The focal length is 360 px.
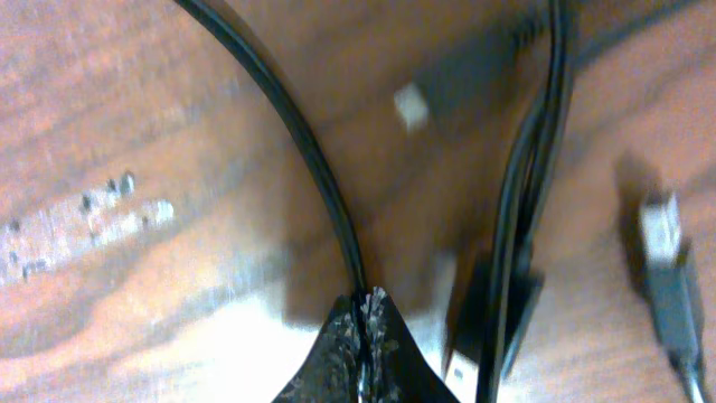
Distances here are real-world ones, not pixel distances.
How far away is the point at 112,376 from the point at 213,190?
0.226 ft

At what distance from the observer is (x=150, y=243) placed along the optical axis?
100mm

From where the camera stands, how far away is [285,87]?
0.089 m

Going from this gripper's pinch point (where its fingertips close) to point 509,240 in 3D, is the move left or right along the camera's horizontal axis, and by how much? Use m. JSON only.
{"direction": "right", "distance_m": 0.037}

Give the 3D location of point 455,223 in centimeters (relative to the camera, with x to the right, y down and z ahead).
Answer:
(2.5, 0.6, 9.1)

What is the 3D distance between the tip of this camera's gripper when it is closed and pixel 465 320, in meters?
0.030

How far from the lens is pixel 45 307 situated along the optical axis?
108 millimetres

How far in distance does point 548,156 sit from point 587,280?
34mm

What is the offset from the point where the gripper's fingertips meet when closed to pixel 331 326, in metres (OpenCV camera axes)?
(-0.005, -0.007, -0.015)

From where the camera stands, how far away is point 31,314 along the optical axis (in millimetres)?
108

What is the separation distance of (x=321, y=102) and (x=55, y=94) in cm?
7.1

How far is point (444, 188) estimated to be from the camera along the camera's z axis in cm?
9.0

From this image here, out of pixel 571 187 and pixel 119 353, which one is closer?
pixel 571 187

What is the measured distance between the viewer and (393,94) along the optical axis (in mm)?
87

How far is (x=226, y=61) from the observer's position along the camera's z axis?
0.293 ft

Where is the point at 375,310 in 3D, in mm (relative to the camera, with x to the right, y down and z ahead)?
(5, 26, 86)

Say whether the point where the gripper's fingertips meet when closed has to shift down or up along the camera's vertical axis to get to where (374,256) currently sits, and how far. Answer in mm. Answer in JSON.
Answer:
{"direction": "up", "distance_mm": 20}

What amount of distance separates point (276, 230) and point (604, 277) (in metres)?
0.084

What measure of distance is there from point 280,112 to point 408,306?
6.0cm

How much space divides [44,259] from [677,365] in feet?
0.567

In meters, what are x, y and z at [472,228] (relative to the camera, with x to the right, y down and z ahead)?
(0.030, 0.007, 0.091)

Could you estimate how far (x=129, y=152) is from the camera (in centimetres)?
9.6

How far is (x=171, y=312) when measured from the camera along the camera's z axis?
10.4 cm

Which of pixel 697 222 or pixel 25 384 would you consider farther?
pixel 25 384

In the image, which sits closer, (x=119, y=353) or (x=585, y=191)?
(x=585, y=191)
